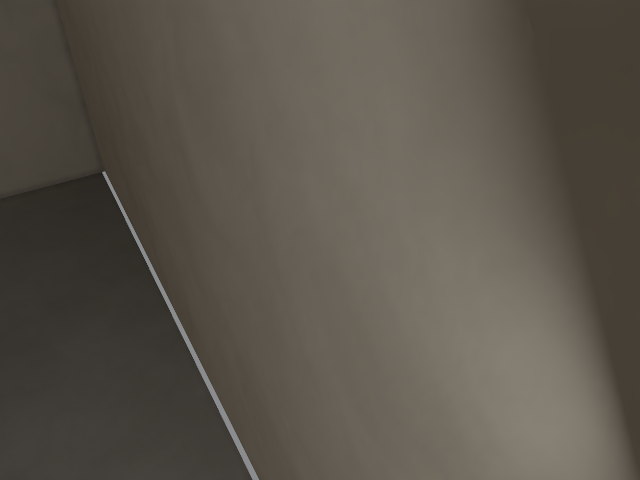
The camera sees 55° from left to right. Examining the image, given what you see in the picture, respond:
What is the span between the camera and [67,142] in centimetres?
393.1

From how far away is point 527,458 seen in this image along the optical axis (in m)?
0.580

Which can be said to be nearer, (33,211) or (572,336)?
(572,336)

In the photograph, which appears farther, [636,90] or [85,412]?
[85,412]

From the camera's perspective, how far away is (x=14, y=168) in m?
3.857

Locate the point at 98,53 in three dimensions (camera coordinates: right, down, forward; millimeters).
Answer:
(-918, -773, 2525)

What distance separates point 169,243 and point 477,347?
75.44 inches

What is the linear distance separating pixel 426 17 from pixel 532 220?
0.629 ft

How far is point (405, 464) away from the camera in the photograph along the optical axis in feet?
2.838

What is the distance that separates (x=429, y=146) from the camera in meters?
0.567

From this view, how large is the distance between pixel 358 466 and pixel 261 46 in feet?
2.351

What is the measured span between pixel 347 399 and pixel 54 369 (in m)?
2.058

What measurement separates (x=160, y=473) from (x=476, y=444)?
71.75 inches

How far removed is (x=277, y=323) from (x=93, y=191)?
9.947 ft

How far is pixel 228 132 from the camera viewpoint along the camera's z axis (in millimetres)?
1153

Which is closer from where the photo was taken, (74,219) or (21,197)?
(74,219)

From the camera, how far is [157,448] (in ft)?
7.517

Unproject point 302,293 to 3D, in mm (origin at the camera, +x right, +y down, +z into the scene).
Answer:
(-30, 92, 1049)

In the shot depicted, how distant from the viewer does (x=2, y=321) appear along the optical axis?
2.929 m

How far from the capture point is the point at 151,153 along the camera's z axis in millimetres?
2076

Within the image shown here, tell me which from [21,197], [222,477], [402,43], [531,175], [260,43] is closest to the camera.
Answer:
[531,175]

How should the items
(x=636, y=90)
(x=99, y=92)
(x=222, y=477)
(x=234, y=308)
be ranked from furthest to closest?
(x=99, y=92)
(x=222, y=477)
(x=234, y=308)
(x=636, y=90)

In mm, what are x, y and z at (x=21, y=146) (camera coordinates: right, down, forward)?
(-1867, -585, 3811)
